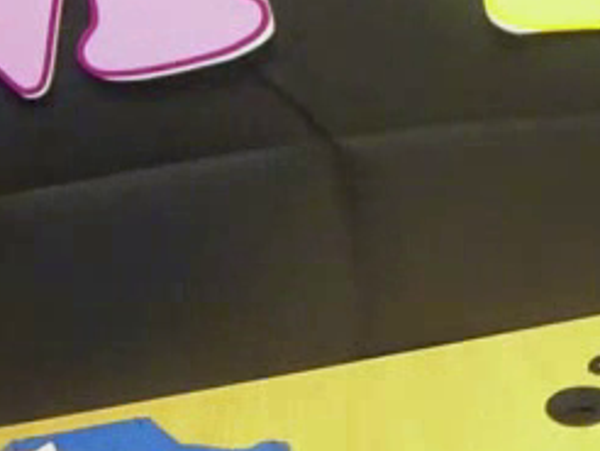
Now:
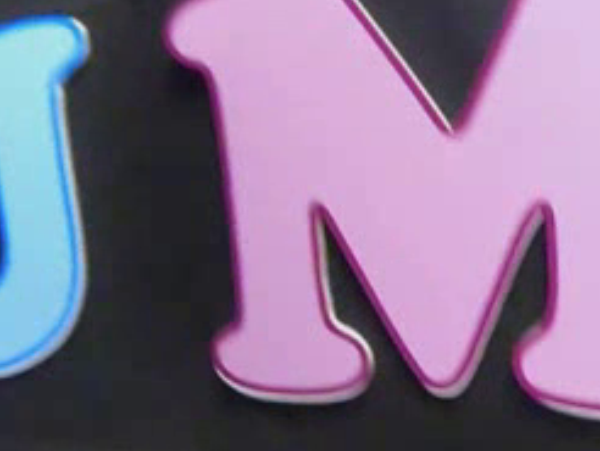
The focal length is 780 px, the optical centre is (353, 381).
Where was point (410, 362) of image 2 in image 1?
[7, 80]
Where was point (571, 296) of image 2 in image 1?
[106, 0]
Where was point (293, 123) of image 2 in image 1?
out of view
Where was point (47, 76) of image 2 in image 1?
out of view
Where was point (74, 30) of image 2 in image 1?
out of view
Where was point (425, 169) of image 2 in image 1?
out of view
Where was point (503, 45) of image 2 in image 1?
out of view
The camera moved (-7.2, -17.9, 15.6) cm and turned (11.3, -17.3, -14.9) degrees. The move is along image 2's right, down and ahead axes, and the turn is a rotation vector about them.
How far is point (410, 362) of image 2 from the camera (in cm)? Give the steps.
Same point in image 1: (7, 80)
Lens distortion: too large to triangulate
Depth ≈ 48.2 cm
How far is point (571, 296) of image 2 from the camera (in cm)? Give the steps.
Same point in image 1: (106, 0)
Lens distortion: too large to triangulate
Depth ≈ 42.9 cm
